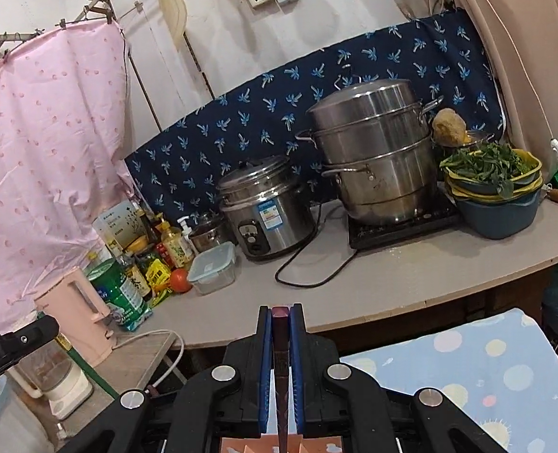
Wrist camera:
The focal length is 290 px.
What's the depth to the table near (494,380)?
about 282 millimeters

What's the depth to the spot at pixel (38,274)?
about 663 millimeters

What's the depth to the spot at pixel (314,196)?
about 1096 millimeters

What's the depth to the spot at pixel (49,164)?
about 793 millimeters

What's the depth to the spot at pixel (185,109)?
about 1106 millimeters

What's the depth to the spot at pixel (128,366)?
about 564 millimeters

